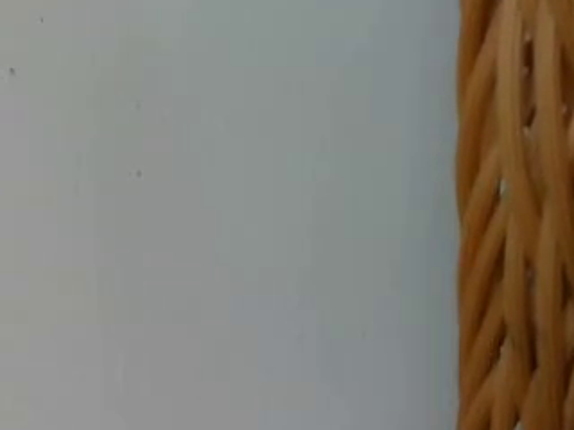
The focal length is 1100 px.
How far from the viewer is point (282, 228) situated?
276 mm

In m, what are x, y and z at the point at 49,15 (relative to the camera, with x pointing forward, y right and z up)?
(0.243, -0.053, 0.044)

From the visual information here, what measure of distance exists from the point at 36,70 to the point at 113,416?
0.264 feet

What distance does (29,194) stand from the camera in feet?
0.791

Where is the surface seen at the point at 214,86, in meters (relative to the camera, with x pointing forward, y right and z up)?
(0.265, -0.018, 0.031)

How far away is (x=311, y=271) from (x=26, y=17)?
9.5 cm

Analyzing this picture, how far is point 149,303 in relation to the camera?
0.842 feet

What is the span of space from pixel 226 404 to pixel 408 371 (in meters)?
0.056

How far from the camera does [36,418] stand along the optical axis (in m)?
0.243

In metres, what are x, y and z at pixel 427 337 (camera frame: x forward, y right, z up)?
(0.300, 0.038, -0.033)

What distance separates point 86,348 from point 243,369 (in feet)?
0.137

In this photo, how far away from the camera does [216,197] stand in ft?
0.873

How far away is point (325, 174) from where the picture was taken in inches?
11.15

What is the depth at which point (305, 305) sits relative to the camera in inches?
11.03

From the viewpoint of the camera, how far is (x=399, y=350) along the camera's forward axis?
296 millimetres

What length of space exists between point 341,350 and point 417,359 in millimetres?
25

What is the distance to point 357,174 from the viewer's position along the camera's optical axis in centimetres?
28.9

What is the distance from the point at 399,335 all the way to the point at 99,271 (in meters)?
0.088
